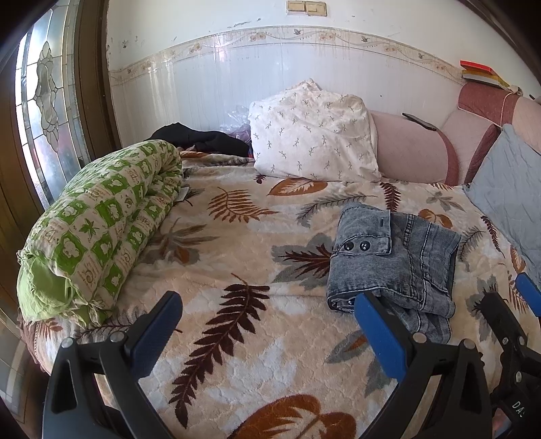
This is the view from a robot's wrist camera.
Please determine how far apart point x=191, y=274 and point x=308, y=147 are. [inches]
roughly 17.4 in
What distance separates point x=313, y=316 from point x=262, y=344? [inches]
roughly 2.9 in
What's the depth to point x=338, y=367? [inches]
roughly 7.4 in
